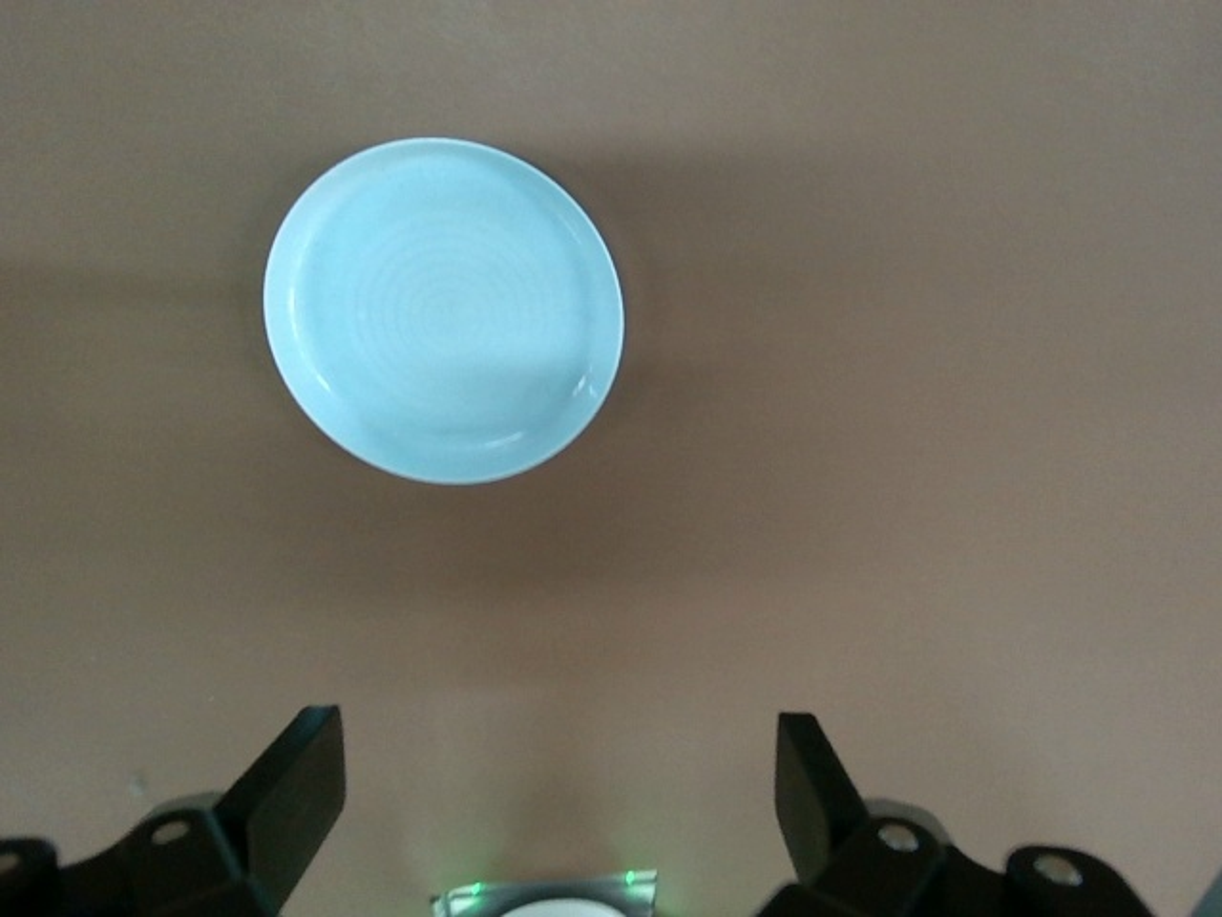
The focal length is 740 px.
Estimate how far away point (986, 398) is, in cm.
46.0
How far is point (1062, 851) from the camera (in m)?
0.099
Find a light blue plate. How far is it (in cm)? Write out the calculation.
Pixel: (443, 306)
Endpoints: (266, 311), (621, 311)
Apparent size = 621 − 266 = 355 px
True size ≈ 18.6 cm
Depth = focal length × true size / apparent size = 740 × 18.6 / 355 = 38.8 cm
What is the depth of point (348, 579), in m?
0.476
